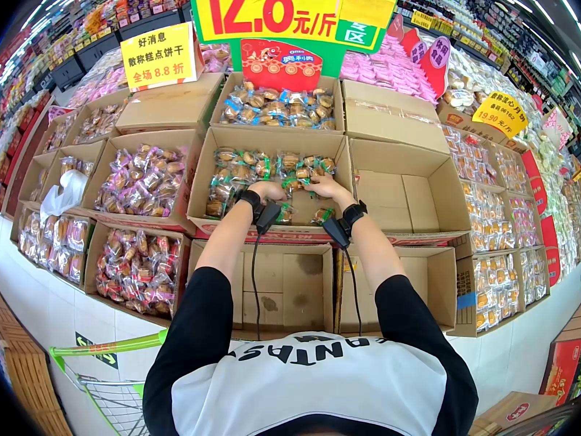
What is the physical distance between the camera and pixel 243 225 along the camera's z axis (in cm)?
41.4

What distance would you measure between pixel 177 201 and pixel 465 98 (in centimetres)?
108.7

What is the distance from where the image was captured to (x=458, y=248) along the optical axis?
2.083 ft

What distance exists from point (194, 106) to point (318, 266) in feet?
2.123

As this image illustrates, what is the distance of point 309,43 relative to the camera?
54.0cm

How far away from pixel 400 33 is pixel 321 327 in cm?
155.2

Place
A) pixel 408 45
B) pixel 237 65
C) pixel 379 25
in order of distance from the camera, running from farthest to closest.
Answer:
1. pixel 408 45
2. pixel 237 65
3. pixel 379 25

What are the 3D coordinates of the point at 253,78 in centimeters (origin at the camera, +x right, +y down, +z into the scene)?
(-13.7, -49.4, 67.7)

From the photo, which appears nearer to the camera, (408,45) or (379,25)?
(379,25)

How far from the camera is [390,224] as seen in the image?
0.671 meters

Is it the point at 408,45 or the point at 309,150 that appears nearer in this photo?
the point at 309,150

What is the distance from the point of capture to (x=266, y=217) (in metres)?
0.459

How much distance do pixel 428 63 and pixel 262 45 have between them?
29.23 inches

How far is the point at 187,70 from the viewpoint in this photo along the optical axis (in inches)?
22.70

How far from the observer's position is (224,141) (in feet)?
2.049

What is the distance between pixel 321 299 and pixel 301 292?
68 millimetres

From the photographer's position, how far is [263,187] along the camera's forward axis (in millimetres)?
499

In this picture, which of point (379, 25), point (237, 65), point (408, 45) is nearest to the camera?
point (379, 25)

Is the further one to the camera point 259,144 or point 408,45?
point 408,45

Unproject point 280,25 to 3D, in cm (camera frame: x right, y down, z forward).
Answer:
(-3.9, -56.3, 47.5)

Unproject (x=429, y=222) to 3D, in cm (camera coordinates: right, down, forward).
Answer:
(48.1, 2.2, 66.5)

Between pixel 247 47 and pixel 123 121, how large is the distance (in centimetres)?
51.1

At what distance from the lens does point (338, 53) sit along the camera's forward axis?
564 mm
